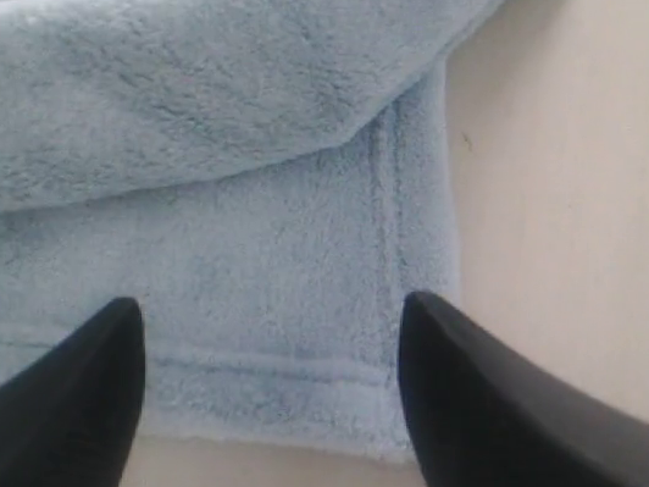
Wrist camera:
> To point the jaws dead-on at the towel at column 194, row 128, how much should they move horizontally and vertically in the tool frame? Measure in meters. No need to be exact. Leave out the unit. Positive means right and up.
-0.02, 0.04
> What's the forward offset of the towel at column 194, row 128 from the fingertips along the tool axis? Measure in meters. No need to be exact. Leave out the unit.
0.05
